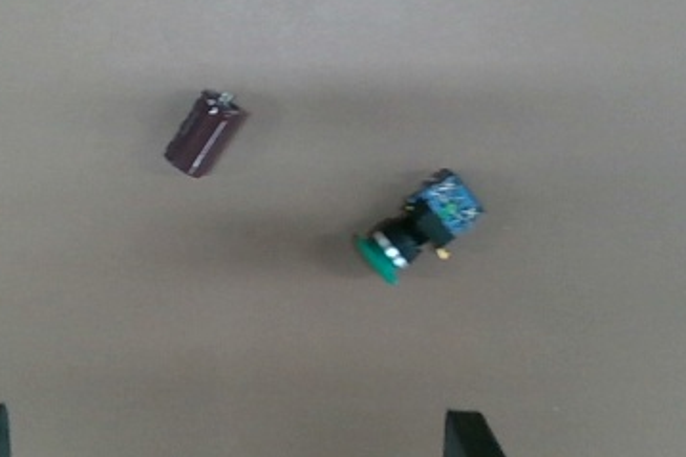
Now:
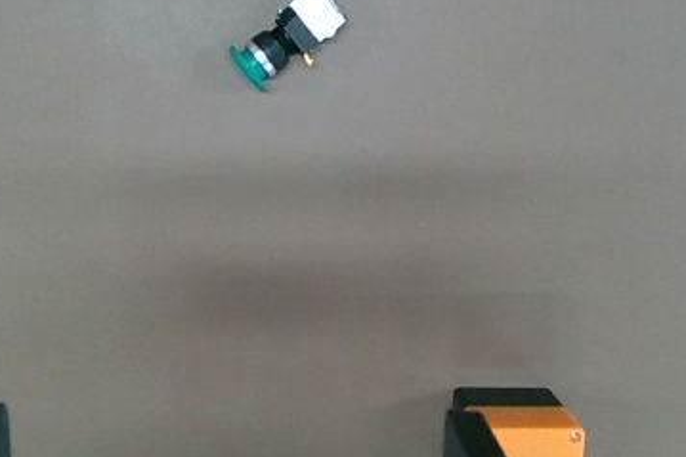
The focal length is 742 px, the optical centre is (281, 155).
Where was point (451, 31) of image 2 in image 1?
[591, 214]
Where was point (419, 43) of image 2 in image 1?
[556, 226]
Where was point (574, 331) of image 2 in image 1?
out of view
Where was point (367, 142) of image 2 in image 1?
[499, 328]
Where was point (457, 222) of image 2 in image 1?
[593, 408]
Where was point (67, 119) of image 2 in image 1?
[183, 305]
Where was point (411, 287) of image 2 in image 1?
out of view
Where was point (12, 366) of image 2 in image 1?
out of view
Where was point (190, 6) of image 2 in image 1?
[312, 191]
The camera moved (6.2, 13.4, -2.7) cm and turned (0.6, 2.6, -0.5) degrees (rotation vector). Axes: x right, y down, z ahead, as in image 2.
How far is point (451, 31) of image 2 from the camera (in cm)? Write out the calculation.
Same point in image 1: (591, 214)
Lens distortion: small
Corrected for the turn = (591, 214) rotated by (-0.6, -2.6, 0.5) degrees = (552, 223)
Shift in y = 223 - 31 = 192 px
Pixels from centre = 223 - 155 = 68 px
Depth = (focal length × move down - pixels from centre × move ahead) / shift = (742 × 13.4 - 68 × (-2.7)) / 192 = (9942.8 - (-183.6)) / 192 = 10126.4 / 192 = 52.7 cm
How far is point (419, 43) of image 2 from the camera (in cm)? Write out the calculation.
Same point in image 1: (556, 226)
Lens distortion: small
Corrected for the turn = (556, 226) rotated by (-0.6, -2.6, 0.5) degrees = (518, 235)
Shift in y = 235 - 43 = 192 px
Pixels from centre = 235 - 155 = 80 px
Depth = (focal length × move down - pixels from centre × move ahead) / shift = (742 × 13.4 - 80 × (-2.7)) / 192 = (9942.8 - (-216)) / 192 = 10158.8 / 192 = 52.9 cm
